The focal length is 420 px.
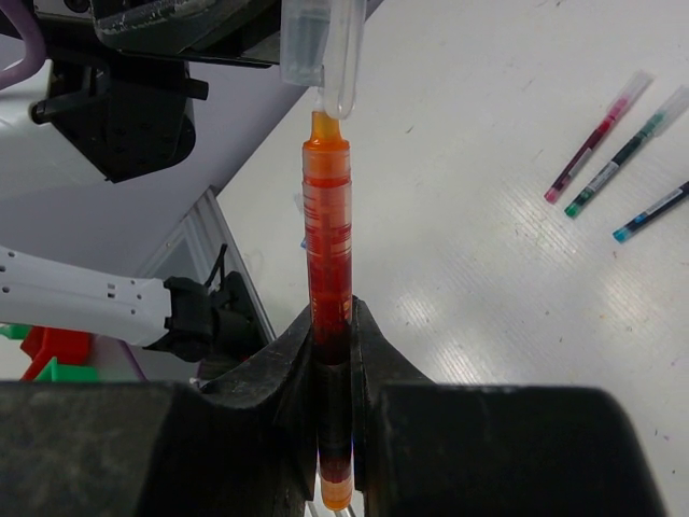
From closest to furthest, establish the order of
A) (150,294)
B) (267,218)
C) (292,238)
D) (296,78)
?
(296,78) < (150,294) < (292,238) < (267,218)

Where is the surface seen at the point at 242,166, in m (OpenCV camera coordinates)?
(-0.187, -0.153, 0.719)

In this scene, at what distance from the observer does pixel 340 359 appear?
103mm

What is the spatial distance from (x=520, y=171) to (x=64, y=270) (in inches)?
18.28

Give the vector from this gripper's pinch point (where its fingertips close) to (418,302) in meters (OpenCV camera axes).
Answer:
(0.076, 0.031, 0.312)

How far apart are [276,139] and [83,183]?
0.462 metres

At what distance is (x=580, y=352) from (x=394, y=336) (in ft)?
0.604

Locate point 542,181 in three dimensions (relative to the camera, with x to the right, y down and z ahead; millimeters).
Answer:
(188, -74, 418)

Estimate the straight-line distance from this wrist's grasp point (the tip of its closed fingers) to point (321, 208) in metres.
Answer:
0.071

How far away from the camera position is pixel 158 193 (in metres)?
0.721

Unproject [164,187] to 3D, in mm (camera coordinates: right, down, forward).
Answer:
(-323, -117, 720)

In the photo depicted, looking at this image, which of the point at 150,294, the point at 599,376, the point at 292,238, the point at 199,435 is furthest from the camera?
the point at 292,238

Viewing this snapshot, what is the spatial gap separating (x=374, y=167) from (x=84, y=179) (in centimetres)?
36.2

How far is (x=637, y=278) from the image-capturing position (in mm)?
349

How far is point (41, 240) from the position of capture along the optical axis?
68.0 cm

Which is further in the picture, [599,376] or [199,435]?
[599,376]

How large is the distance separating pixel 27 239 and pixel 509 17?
0.769m

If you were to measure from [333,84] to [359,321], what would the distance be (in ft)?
0.221

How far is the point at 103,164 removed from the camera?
0.240m

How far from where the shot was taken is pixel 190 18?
0.288 ft

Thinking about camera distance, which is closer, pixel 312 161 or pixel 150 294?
pixel 312 161

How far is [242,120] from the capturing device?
697 mm

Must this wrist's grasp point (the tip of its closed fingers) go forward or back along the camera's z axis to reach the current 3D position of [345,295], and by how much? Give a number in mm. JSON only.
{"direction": "back", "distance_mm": 54}

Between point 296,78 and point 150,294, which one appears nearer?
point 296,78

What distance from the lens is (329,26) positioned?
0.070 m

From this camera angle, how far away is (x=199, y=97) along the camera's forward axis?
225mm

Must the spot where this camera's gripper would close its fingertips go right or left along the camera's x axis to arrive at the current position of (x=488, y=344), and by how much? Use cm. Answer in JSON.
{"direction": "right", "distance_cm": 13.5}
